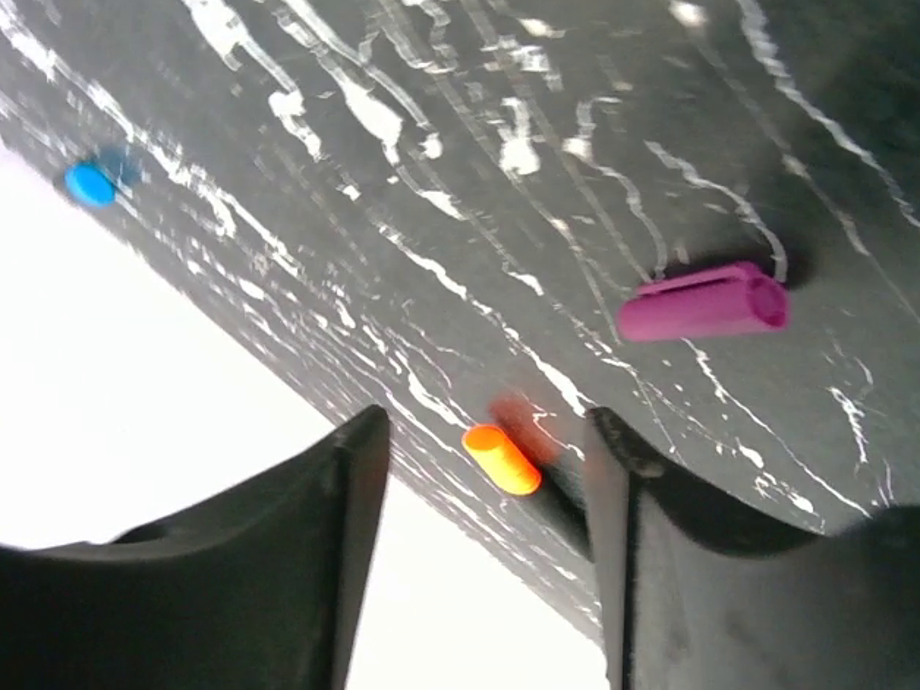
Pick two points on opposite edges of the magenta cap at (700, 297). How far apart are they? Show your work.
Real size ≈ 1.4 cm
Endpoints: (698, 272), (705, 336)
Apparent size = √((705 - 698)² + (336 - 272)²) = 64 px
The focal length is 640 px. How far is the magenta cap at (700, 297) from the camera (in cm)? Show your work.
Depth = focal length · real size / apparent size = 640 · 1.4 / 64 = 14.0 cm
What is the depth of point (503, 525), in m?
0.462
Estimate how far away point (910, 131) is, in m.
0.092
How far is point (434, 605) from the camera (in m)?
0.604
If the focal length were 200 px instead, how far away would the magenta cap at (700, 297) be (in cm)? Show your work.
Depth = focal length · real size / apparent size = 200 · 1.4 / 64 = 4.4 cm
